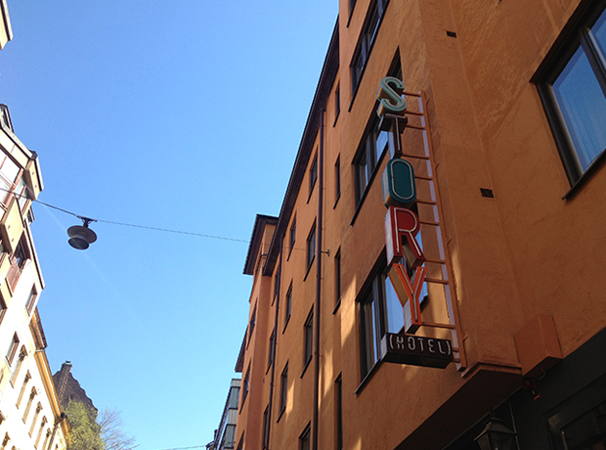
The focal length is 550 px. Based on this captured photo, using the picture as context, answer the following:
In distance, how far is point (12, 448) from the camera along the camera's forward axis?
39.9 metres

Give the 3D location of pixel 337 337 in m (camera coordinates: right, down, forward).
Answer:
(0.86, 2.78, 13.78)

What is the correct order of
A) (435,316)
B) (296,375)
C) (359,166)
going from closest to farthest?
(435,316), (359,166), (296,375)

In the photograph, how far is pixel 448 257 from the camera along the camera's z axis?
6.95 metres

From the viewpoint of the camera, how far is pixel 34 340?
4456 cm

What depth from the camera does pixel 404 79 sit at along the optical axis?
32.8 ft

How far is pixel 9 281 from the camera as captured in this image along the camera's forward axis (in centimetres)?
3672

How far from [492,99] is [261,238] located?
997 inches

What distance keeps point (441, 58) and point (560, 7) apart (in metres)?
2.39

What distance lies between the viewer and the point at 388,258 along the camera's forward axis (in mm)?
7363

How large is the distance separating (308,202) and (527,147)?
49.3 feet

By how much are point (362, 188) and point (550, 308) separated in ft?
24.3

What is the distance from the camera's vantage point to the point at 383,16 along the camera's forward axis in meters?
12.7

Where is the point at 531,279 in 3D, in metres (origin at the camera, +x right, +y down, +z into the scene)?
(2.63, 0.62, 6.38)

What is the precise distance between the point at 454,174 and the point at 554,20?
2.23m

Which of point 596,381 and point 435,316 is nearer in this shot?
point 596,381

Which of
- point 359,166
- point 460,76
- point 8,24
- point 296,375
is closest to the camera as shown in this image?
point 460,76

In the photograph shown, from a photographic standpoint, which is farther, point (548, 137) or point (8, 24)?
point (8, 24)

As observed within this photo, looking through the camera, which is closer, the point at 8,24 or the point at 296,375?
the point at 296,375

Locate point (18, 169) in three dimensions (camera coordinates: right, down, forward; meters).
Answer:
(-18.44, -3.57, 35.88)

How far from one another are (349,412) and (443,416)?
3611mm

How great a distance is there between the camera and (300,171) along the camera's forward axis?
24.3m

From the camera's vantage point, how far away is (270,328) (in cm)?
2677
